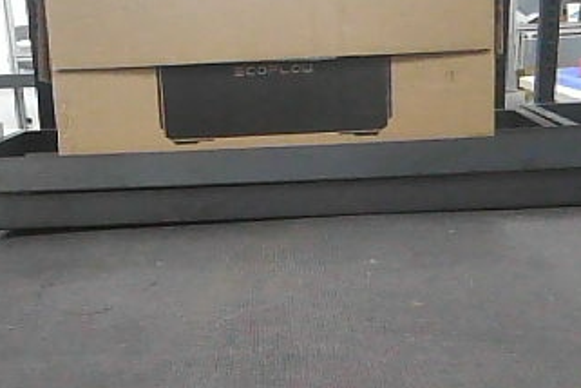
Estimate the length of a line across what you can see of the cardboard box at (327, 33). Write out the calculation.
Actual size ≈ 44.5 cm
Endpoints: (50, 47), (493, 26)
Size in the image = √((493 - 50)² + (47 - 26)²) = 443 px
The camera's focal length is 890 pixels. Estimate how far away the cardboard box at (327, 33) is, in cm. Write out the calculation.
Depth = focal length × actual size / size in the image = 890 × 44.5 / 443 = 89.4 cm
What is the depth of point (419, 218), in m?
0.906
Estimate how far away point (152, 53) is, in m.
0.906
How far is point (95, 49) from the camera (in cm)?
90.1
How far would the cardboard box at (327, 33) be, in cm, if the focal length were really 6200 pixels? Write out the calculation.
Depth = focal length × actual size / size in the image = 6200 × 44.5 / 443 = 622.8 cm
